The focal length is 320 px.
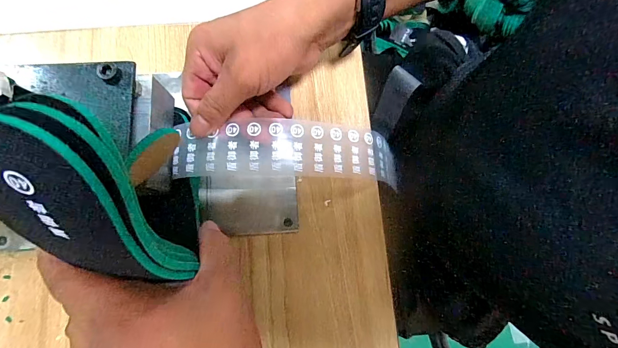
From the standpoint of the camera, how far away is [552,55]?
30.0cm

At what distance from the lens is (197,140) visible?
237 mm

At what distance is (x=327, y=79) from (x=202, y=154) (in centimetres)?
12.5

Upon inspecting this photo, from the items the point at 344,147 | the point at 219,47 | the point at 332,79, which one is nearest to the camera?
the point at 219,47

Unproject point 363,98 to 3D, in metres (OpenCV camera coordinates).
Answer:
(0.047, -0.066, 0.278)

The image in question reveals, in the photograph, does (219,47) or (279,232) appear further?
(279,232)

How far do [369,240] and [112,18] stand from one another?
302 mm

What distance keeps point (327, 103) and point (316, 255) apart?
0.418 ft

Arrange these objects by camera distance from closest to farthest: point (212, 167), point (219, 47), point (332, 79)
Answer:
point (219, 47), point (212, 167), point (332, 79)

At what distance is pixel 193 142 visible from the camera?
23.7cm

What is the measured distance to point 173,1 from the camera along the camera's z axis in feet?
0.951

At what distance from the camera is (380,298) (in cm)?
24.9

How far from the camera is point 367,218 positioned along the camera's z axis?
26.2 centimetres

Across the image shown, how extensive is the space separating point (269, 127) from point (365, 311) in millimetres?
157

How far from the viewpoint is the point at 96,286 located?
6.18 inches

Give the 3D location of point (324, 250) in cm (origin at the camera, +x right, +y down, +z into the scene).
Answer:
(1.3, 6.1, 25.6)

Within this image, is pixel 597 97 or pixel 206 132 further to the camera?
pixel 597 97

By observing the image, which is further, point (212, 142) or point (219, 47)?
point (212, 142)

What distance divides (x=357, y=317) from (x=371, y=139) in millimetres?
140

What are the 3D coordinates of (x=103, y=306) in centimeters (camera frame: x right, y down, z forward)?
(-10.2, 6.6, 15.7)

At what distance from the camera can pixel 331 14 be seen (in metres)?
0.209

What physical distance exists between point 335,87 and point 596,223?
26.0cm

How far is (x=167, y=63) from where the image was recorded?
0.925 feet
